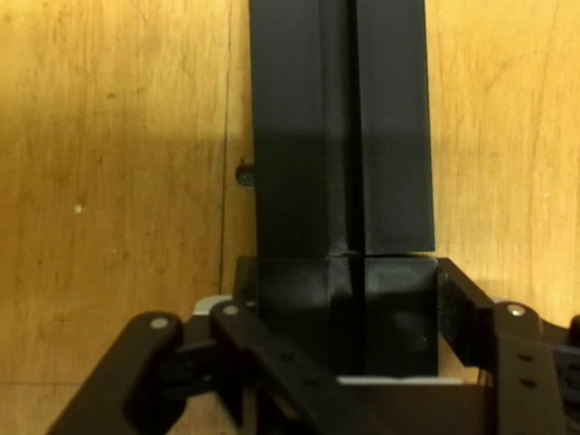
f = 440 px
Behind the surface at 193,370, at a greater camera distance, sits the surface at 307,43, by 4.3 cm.
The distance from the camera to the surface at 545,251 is 18.2 cm.
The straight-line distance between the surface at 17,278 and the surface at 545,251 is 20.3 cm.
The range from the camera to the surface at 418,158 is 15.5 cm.
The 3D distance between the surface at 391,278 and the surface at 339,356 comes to 3.2 cm.
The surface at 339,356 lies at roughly 15.3 cm from the camera.
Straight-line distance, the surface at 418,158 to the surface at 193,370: 10.0 cm.
